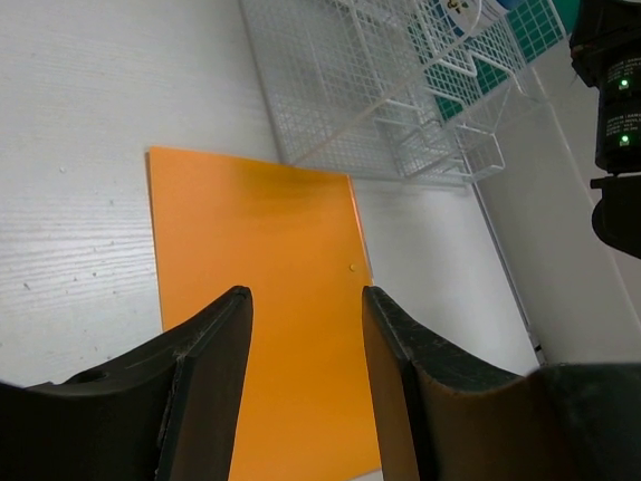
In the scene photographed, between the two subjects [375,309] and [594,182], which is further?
[594,182]

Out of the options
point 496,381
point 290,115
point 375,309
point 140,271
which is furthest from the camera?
point 290,115

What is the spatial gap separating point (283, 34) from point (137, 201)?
0.325 metres

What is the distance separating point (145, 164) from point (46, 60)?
0.109m

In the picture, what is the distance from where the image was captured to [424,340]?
93mm

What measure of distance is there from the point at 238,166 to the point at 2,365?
25.5cm

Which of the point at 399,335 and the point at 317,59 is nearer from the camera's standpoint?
the point at 399,335

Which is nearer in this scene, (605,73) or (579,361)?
(605,73)

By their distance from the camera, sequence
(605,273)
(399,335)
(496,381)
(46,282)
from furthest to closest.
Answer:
1. (605,273)
2. (46,282)
3. (399,335)
4. (496,381)

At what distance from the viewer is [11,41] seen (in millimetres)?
339

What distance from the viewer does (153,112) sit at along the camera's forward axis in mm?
401

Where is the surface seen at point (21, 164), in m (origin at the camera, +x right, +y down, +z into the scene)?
(-0.216, -0.055, 0.314)

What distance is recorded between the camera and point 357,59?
2.173 ft

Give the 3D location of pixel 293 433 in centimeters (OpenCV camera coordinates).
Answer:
(-2.4, 16.7, 37.4)

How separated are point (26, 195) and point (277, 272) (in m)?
0.213

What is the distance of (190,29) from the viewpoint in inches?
18.30

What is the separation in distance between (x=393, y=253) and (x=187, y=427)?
0.494 meters

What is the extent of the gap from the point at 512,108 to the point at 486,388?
2.788ft

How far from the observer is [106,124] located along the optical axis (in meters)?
0.367

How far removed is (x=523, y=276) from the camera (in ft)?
2.600

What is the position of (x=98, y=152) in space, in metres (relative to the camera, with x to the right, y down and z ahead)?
(-0.180, -0.071, 0.354)

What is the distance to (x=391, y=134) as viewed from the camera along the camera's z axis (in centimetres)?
64.8

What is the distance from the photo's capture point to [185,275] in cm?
36.3
